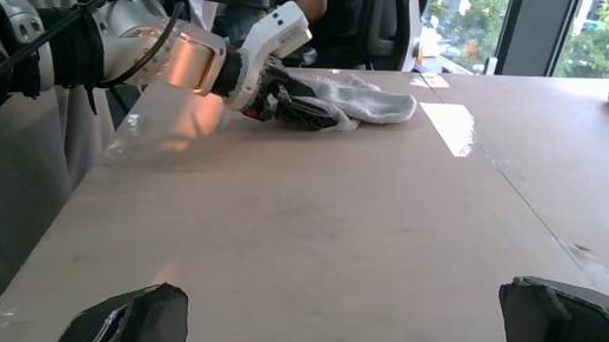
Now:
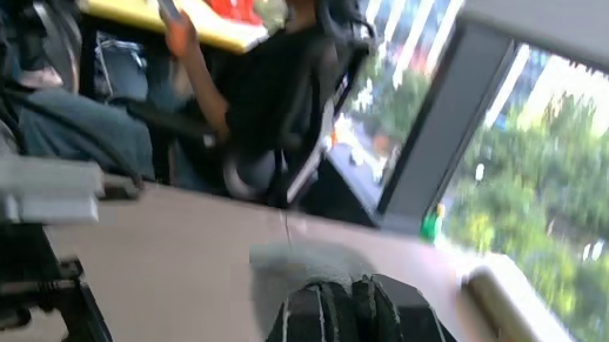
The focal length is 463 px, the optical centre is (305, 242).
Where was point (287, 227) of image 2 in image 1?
[424, 78]
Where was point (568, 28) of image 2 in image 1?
out of view
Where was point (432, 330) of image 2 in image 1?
on the gripper
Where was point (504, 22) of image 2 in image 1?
out of view
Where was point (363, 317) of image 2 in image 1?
on the gripper
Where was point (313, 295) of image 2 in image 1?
on the gripper
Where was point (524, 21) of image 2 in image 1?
out of view
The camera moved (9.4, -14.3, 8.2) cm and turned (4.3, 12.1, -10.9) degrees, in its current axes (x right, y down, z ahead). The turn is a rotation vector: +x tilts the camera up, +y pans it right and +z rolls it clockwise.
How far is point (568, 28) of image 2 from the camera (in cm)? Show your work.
Same point in image 1: out of view, so can't triangulate
Depth ~ 89.7 cm
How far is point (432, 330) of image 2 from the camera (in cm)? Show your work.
Same point in image 1: it moves with the camera, so can't triangulate
Depth ~ 7.1 cm
